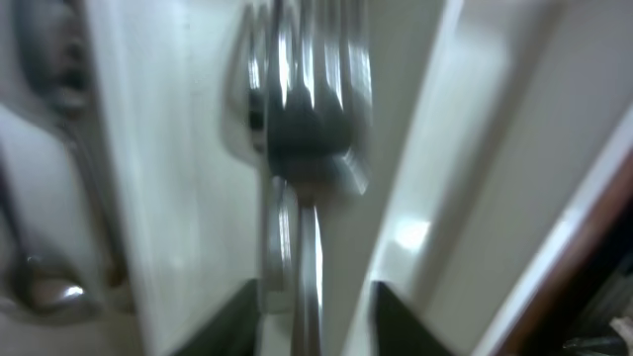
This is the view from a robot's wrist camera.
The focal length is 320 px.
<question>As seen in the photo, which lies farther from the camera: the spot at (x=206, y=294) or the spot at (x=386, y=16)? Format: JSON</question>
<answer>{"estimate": "spot at (x=206, y=294)"}</answer>
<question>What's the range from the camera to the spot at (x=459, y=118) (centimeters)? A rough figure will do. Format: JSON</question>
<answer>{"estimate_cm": 18}</answer>
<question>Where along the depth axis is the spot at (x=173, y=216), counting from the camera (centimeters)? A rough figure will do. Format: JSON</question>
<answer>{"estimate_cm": 15}</answer>
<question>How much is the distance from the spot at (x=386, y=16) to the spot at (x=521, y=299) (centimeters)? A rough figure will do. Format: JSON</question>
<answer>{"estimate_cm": 18}</answer>
